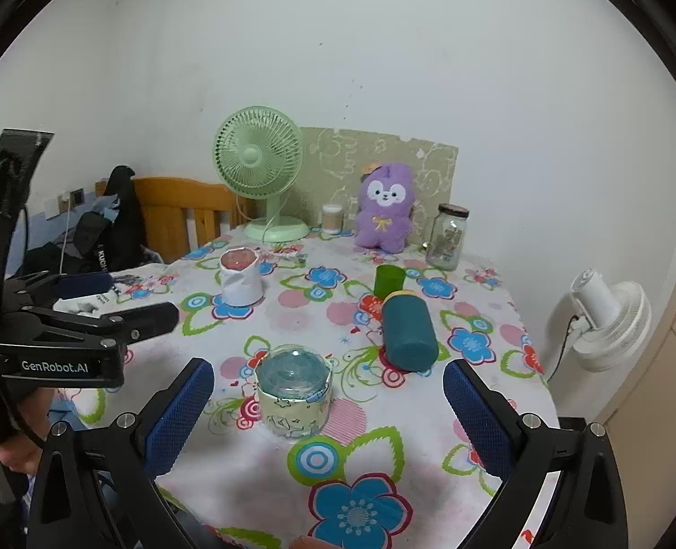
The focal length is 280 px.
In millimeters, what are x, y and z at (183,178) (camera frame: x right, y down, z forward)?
(-530, -337, 810)

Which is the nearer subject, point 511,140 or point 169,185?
point 511,140

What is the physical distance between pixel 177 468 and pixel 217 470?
0.038 m

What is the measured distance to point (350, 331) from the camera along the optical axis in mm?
377

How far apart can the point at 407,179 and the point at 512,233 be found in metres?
0.332

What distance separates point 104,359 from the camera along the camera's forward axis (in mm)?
77

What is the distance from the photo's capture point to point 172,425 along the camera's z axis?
6.7 cm

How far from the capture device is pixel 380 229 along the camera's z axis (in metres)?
0.637

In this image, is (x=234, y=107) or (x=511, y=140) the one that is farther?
(x=234, y=107)

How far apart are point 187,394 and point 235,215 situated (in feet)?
2.636

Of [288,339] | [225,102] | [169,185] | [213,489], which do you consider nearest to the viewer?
[213,489]

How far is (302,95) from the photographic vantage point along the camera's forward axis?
644 millimetres

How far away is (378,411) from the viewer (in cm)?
26.2

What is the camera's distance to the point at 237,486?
0.169 m

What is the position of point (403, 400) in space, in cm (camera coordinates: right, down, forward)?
(7.3, 13.8, 27.5)

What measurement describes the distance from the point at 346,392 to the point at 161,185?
3.207 feet

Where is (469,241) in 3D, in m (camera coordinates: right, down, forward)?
(0.361, -0.091, 0.696)

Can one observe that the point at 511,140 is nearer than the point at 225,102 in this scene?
Yes

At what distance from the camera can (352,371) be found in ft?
1.023

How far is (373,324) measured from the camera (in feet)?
1.310

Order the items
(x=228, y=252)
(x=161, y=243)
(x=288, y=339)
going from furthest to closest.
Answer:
(x=161, y=243) → (x=228, y=252) → (x=288, y=339)

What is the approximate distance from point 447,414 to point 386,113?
0.671 m

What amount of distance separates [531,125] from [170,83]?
1173mm
